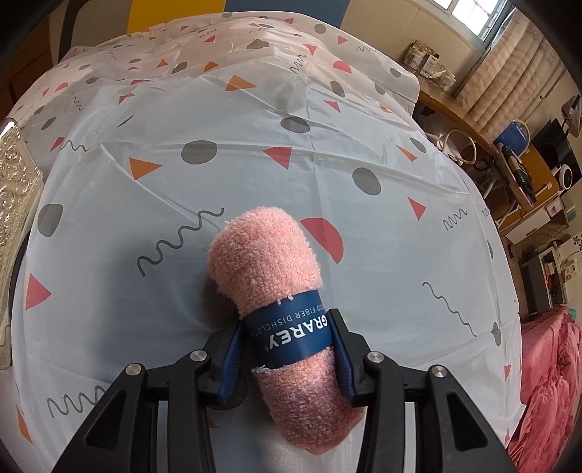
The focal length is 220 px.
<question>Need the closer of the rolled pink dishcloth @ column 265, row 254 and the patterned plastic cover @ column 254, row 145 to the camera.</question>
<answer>rolled pink dishcloth</answer>
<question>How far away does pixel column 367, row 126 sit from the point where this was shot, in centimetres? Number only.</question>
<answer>24.1</answer>
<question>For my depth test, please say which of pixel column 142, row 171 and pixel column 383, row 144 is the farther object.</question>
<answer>pixel column 383, row 144</answer>
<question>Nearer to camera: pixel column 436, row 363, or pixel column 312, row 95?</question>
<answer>pixel column 436, row 363</answer>
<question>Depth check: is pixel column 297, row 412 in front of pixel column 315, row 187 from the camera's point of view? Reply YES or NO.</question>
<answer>YES</answer>
